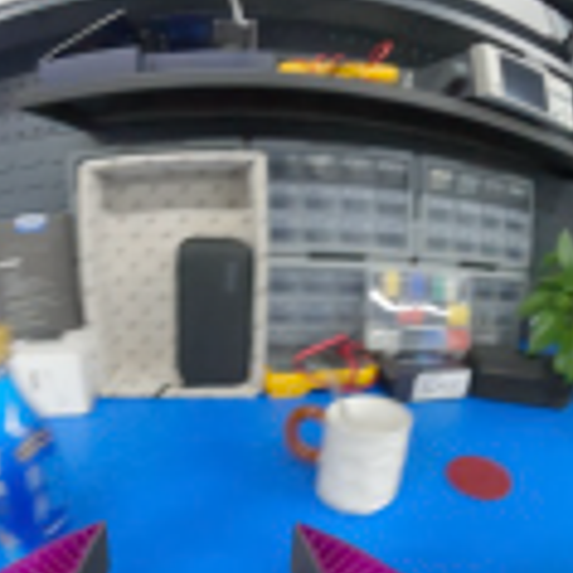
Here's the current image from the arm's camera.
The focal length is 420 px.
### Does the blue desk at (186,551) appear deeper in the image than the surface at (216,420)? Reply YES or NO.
NO.

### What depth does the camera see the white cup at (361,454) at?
348 mm.

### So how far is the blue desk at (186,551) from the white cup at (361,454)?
174 mm.

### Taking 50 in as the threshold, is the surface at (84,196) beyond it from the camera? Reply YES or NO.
NO.

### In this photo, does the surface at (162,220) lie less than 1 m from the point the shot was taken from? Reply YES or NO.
YES.

